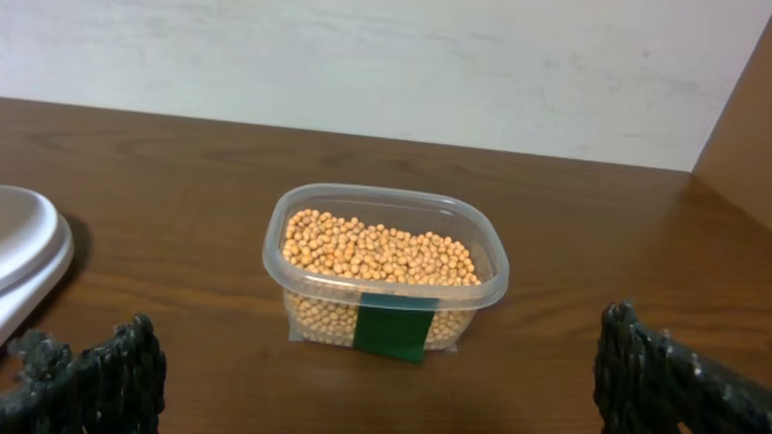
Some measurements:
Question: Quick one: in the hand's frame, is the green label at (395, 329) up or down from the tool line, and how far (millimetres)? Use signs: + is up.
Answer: -113

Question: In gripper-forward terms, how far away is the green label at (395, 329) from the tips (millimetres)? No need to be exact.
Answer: 145

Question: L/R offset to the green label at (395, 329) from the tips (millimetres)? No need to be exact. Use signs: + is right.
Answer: +15

